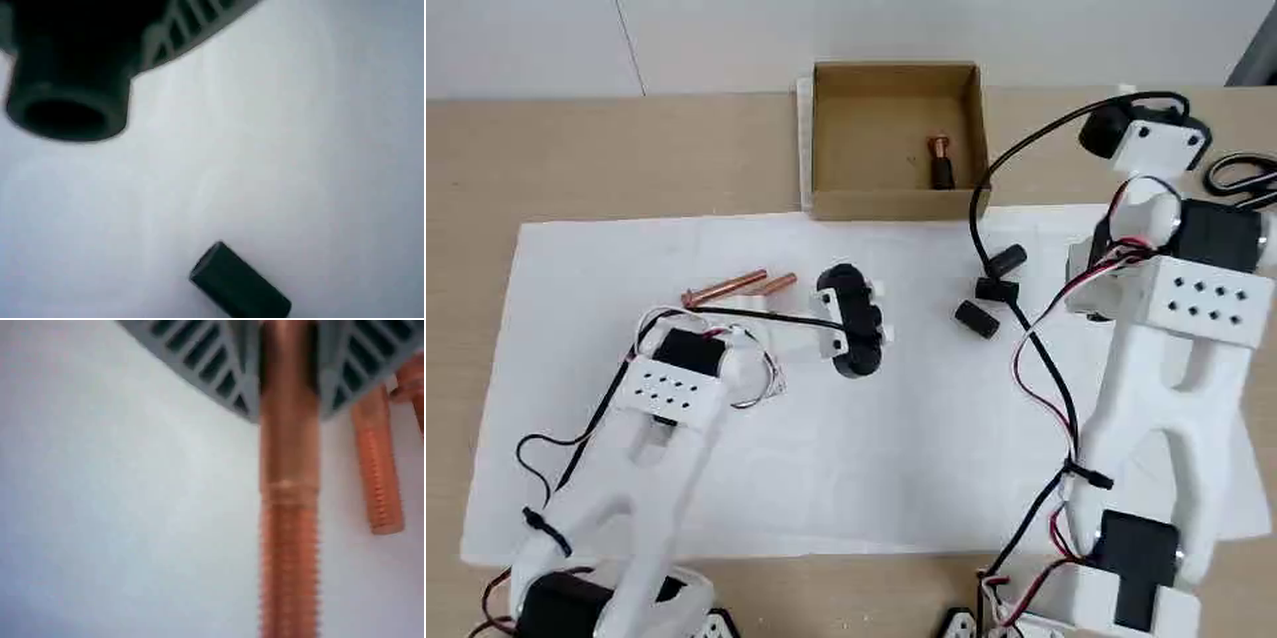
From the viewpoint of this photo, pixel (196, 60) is 10 in away.
